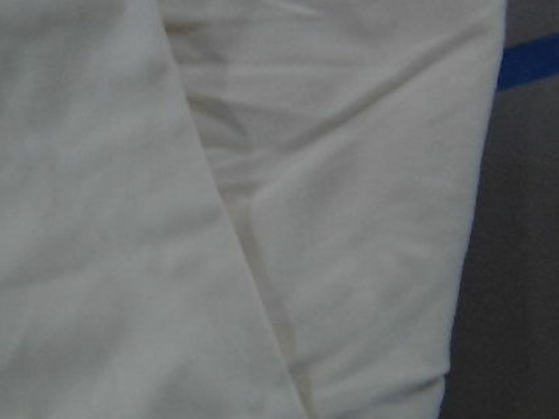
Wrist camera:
<question>Depth estimate for the point at (x=277, y=299), please. (Unit: cm) Tell me briefly.</question>
<answer>Close to 15.4 centimetres.</answer>
<question>what depth is the point at (x=505, y=313) at
(Unit: cm) Tell me briefly.</question>
<answer>Looks like 15.4 centimetres.</answer>
<question>If I'm looking through this camera, how far away is the point at (x=135, y=121)? (Unit: cm) Answer in a sentence.</question>
<answer>I'd say 14.8 centimetres.</answer>
<question>Camera distance of the point at (x=155, y=113)? (Unit: cm) Tell me briefly.</question>
<answer>Looks like 14.8 centimetres.</answer>
<question>How far from the camera would you say the point at (x=527, y=248) is? (Unit: cm) Tell me briefly.</question>
<answer>15.5 centimetres, roughly.</answer>
